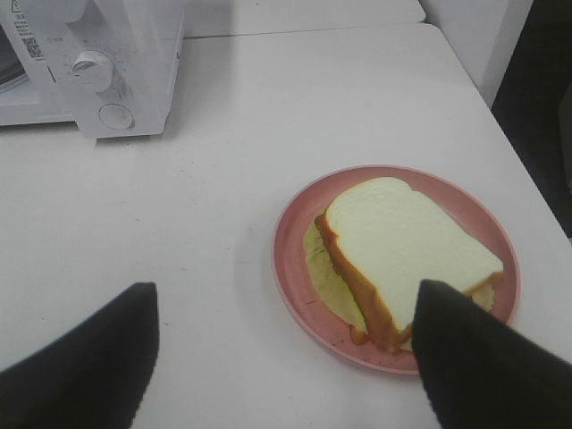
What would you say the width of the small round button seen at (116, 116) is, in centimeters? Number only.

3.6

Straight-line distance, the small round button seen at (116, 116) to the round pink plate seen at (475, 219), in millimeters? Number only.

390

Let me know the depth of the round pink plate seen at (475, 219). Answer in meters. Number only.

0.416

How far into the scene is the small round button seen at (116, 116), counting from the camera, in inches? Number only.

19.7

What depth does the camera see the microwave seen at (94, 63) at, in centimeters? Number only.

43.1

